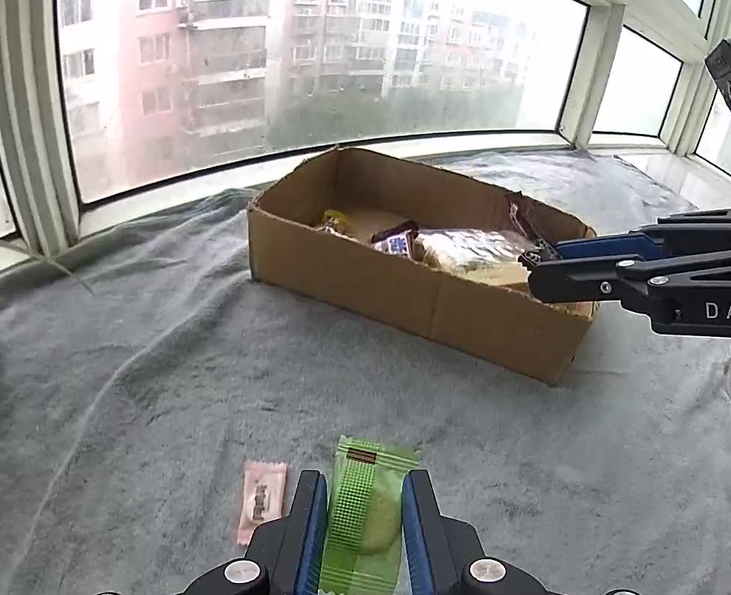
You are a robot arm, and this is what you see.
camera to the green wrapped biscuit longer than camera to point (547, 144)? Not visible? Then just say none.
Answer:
no
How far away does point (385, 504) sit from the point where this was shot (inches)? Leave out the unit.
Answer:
4.3
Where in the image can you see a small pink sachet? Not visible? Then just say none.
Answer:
(260, 503)
